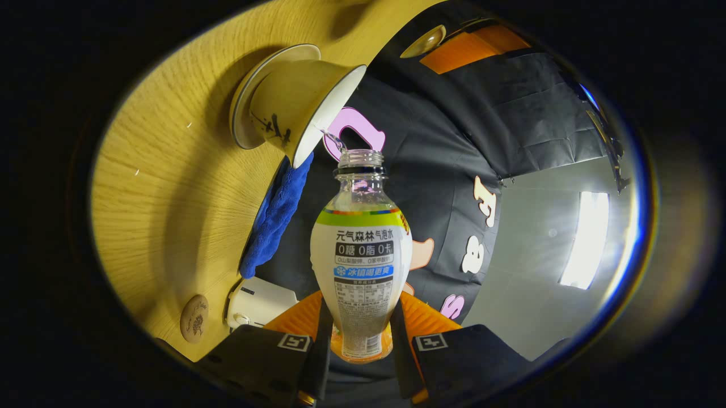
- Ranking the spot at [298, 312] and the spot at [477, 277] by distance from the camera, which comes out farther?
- the spot at [477, 277]
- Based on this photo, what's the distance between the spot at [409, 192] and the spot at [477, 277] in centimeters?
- about 91.2 centimetres
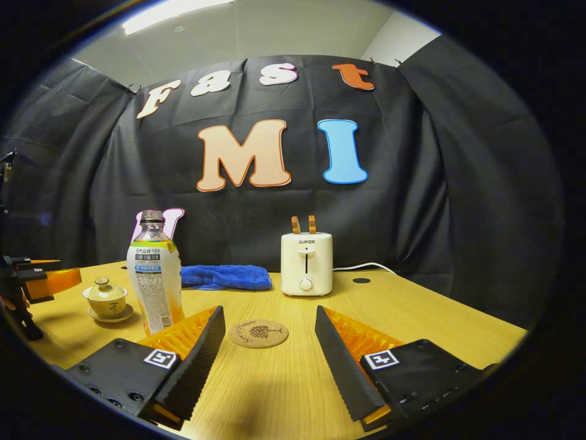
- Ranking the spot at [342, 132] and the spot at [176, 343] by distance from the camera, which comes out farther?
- the spot at [342, 132]
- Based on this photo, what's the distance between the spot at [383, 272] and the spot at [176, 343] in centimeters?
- about 71.8 centimetres
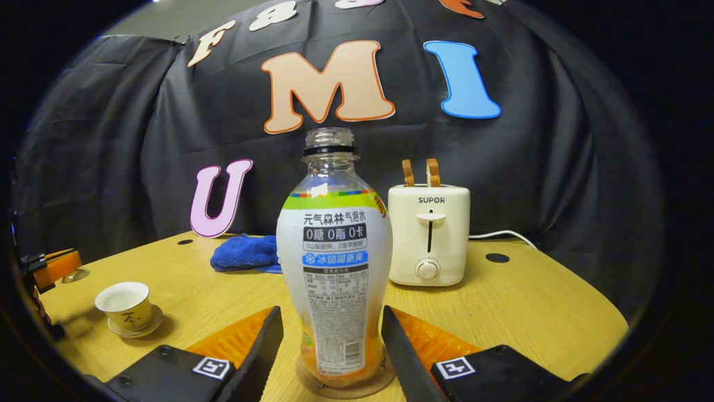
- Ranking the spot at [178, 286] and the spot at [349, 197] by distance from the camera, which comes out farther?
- the spot at [178, 286]
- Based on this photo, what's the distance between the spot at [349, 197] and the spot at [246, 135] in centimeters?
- about 68.7 centimetres
